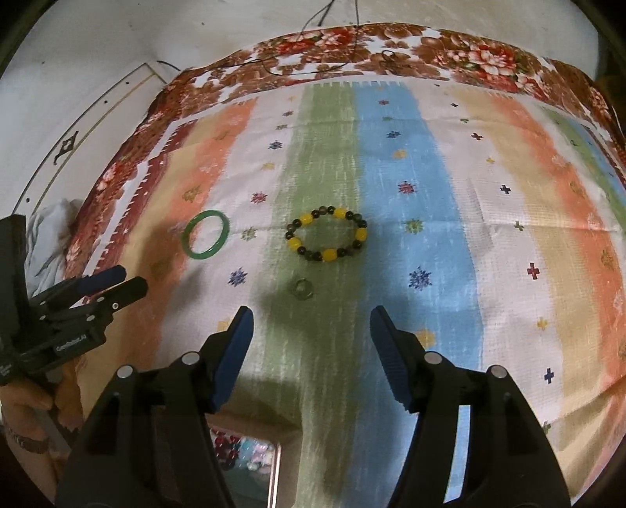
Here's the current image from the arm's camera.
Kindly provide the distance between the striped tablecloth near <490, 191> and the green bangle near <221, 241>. 35 centimetres
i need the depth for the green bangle 29 centimetres
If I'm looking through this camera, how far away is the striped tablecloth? 24 centimetres
